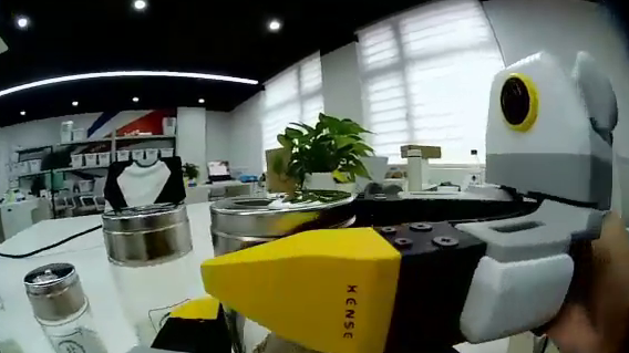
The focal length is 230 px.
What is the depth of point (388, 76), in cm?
220.8
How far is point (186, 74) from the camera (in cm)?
309.1
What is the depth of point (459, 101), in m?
1.640
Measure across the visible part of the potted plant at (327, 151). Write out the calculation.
Real span: about 36.3 cm
Endpoints: (287, 150), (370, 154)
Span in the image = sqrt((370 - 287)^2 + (154 - 150)^2) = 83 px
